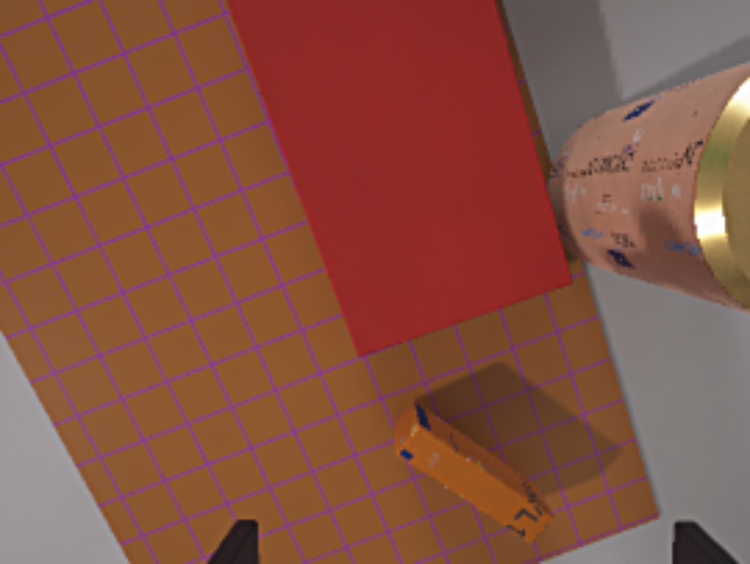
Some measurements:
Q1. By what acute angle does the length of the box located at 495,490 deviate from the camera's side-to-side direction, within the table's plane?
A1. 36 degrees

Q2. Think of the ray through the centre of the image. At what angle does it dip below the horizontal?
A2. 82 degrees

